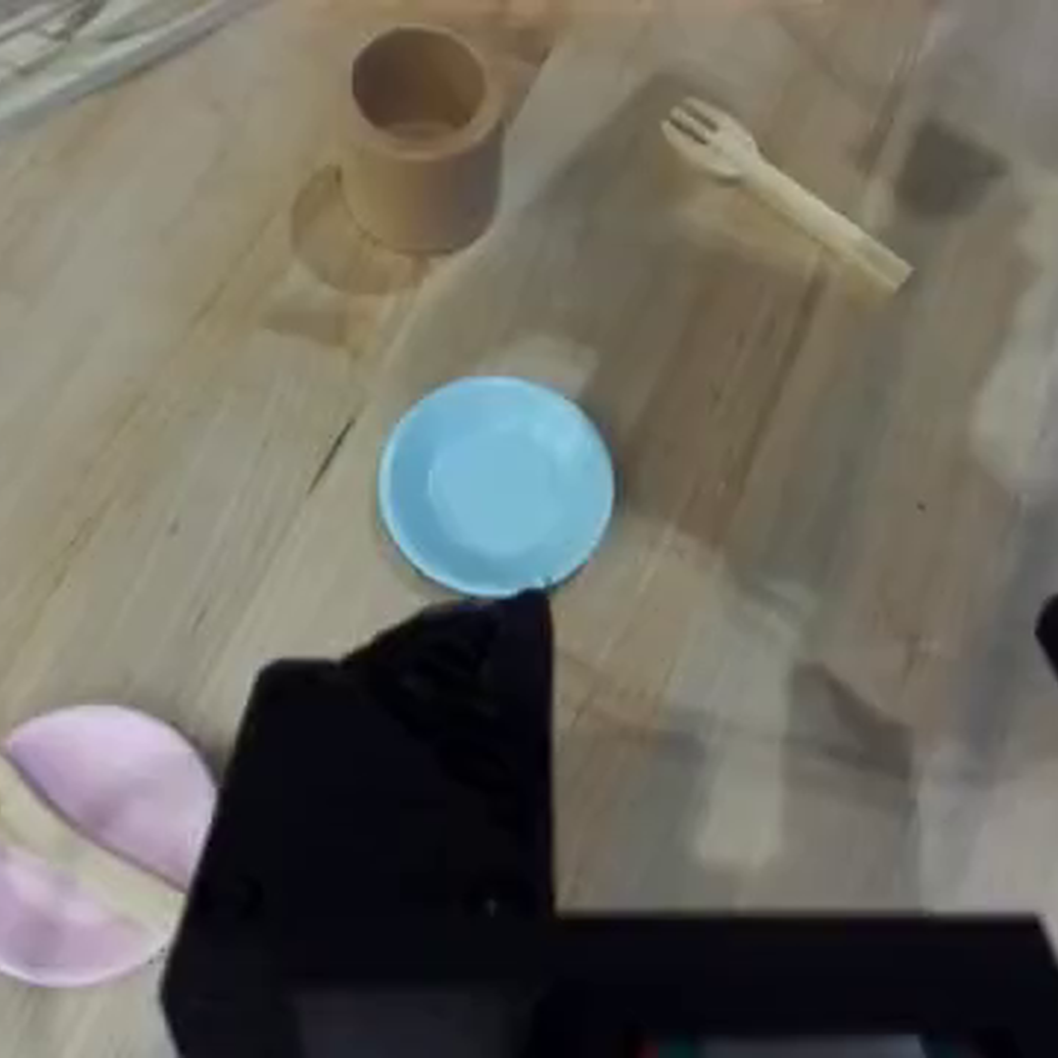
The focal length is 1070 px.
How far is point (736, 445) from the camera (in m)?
0.39
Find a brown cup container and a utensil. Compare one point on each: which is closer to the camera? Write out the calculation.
Brown cup container: pixel (424, 92), depth ≈ 37.9 cm
Utensil: pixel (712, 136), depth ≈ 42.4 cm
Compare the depths: 37.9 < 42.4
Answer: brown cup container
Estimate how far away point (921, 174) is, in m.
0.43
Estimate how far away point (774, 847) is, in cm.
34.5
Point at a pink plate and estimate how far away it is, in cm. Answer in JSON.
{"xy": [104, 759], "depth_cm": 32.3}
